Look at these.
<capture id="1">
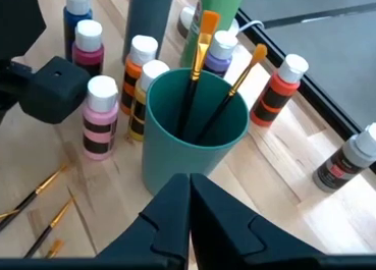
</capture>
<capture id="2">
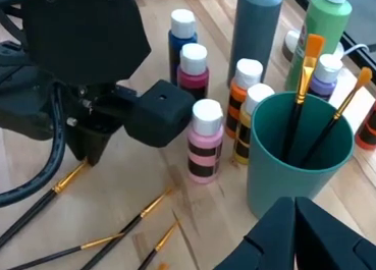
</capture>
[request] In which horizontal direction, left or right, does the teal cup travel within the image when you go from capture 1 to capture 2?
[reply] right
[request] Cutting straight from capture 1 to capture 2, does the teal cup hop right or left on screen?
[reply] right
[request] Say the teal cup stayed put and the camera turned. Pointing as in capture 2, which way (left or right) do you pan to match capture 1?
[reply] right
